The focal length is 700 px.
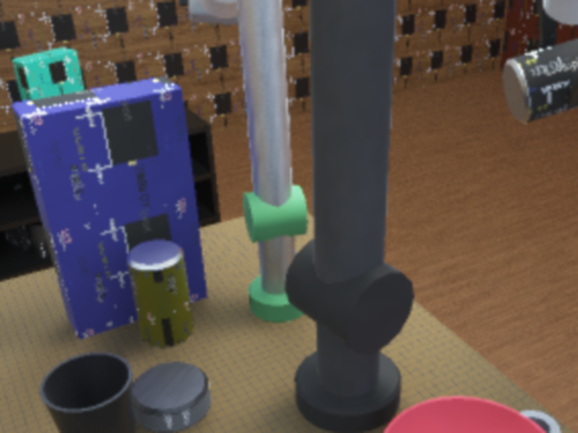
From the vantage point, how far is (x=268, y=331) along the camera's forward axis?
0.898 m

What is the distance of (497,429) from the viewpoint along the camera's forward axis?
0.687 m

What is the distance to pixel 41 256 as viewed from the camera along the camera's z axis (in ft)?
6.649

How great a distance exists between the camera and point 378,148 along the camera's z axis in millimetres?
610

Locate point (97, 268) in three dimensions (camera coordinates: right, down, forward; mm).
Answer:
(-234, 65, 872)

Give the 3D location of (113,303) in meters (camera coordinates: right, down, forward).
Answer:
(-0.223, 0.112, 0.902)

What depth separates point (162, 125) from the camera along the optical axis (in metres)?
0.842

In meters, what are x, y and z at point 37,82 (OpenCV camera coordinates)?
(-0.652, -0.342, 1.921)

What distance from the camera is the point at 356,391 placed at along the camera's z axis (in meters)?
0.732

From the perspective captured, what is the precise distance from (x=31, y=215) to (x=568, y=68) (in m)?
1.547

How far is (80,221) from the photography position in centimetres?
83.8

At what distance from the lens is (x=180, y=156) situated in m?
0.869

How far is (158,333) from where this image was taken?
2.831ft

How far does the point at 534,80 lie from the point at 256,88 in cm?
30.5
